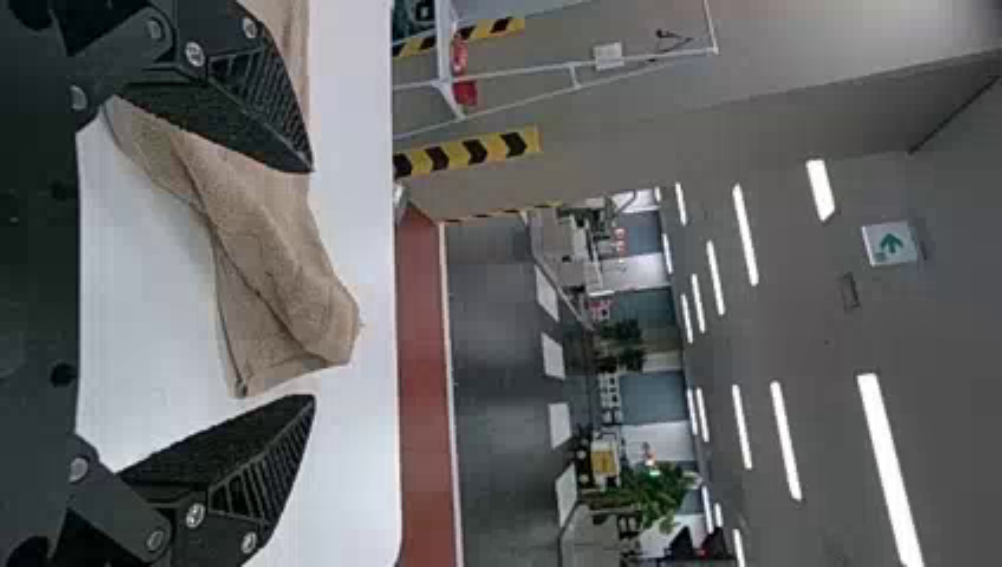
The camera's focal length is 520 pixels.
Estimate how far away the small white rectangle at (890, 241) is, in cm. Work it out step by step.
Real span ≈ 21.9 cm
Edge pixels: (888, 222), (893, 262)
Span in the image = √((893 − 888)² + (262 − 222)²) = 40 px
Depth = focal length × real span / span in the image = 520 × 21.9 / 40 = 284.7 cm
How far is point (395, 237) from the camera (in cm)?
269.8
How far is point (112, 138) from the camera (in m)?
0.300
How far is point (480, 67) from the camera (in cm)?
249.3
